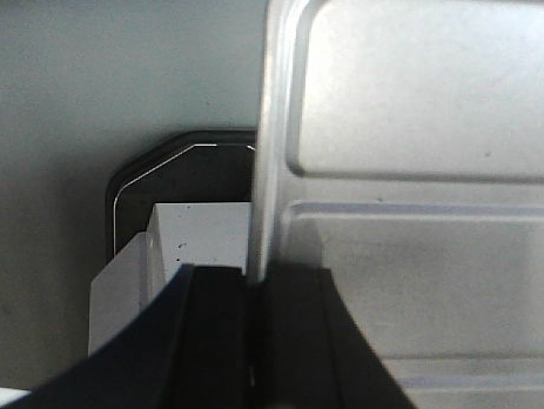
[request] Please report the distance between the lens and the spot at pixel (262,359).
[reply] Somewhere near 9.5 cm.
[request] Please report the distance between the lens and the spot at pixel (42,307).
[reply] Somewhere near 111.6 cm.
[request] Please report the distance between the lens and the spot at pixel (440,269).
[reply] Somewhere near 12.3 cm.
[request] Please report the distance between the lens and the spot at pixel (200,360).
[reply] Somewhere near 9.1 cm.
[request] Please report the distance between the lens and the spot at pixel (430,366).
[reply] Somewhere near 13.1 cm.
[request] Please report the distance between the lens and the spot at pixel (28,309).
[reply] Somewhere near 109.7 cm.
